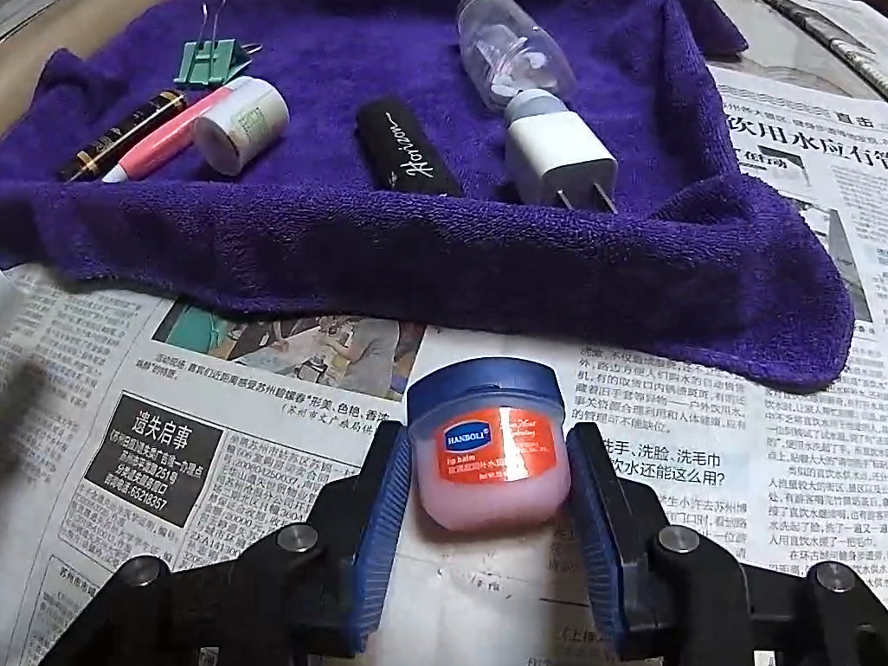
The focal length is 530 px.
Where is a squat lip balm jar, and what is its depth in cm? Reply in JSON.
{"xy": [485, 422], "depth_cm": 11.0}
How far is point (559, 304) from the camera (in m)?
0.139
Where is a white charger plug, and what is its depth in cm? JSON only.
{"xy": [556, 160], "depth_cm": 15.3}
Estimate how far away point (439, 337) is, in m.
0.149
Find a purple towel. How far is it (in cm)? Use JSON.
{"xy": [705, 270], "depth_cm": 12.5}
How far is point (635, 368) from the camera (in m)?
0.143
